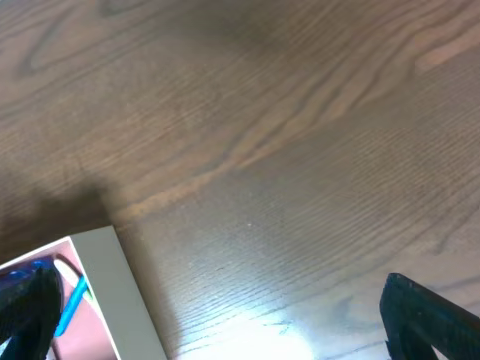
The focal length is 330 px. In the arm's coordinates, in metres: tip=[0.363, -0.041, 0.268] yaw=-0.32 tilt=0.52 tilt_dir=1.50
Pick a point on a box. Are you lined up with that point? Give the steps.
Box: pixel (121, 339)
Spot straight below the gripper: (255, 227)
Gap right in the image: about -0.128 m
Gap up in the image: about -0.106 m
Image right, in the arm's axes = (cos(yaw), sin(yaw)) = (cos(-0.32), sin(-0.32)) = (0.949, -0.315)
Image up, in the arm's axes = (-sin(yaw), cos(yaw)) = (0.315, 0.949)
Move = gap right * image right + gap up * image up = -0.128 * (0.949, -0.315) + (-0.106) * (0.315, 0.949) = (-0.155, -0.060) m
New position = tip + move = (0.363, -0.041) + (-0.155, -0.060) = (0.208, -0.101) m
Distance to move = sqrt((-0.155)^2 + (-0.060)^2) = 0.166 m
Lined up (within 0.02 m)? 0.166 >= 0.02, so no
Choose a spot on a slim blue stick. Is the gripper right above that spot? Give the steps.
Slim blue stick: pixel (75, 295)
Spot straight below the gripper: (255, 227)
Gap right in the image: about -0.214 m
Gap up in the image: about -0.083 m
Image right, in the arm's axes = (cos(yaw), sin(yaw)) = (cos(-0.32), sin(-0.32)) = (0.949, -0.315)
Image up, in the arm's axes = (-sin(yaw), cos(yaw)) = (0.315, 0.949)
Move = gap right * image right + gap up * image up = -0.214 * (0.949, -0.315) + (-0.083) * (0.315, 0.949) = (-0.229, -0.011) m
New position = tip + move = (0.363, -0.041) + (-0.229, -0.011) = (0.134, -0.052) m
Distance to move = sqrt((-0.229)^2 + (-0.011)^2) = 0.229 m
Lined up (within 0.02 m)? 0.229 >= 0.02, so no
